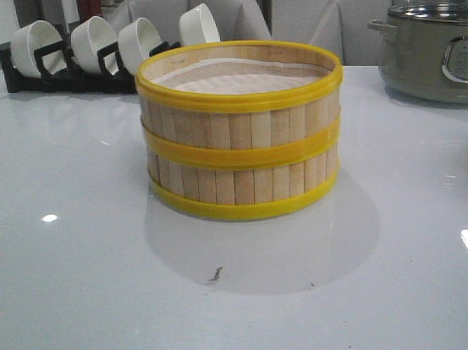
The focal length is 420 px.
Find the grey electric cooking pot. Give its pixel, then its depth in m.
(457, 46), 0.633 m
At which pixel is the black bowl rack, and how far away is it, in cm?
(119, 83), 76.7 cm
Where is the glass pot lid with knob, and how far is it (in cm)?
(462, 2), 70.1 cm
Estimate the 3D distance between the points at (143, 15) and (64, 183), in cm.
72.1
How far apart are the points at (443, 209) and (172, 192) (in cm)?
27.4
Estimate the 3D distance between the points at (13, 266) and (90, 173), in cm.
16.4
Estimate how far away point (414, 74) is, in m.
0.683
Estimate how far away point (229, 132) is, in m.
0.362
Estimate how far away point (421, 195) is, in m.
0.449
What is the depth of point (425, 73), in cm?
67.2
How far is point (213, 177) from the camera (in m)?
0.386
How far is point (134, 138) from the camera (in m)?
0.590
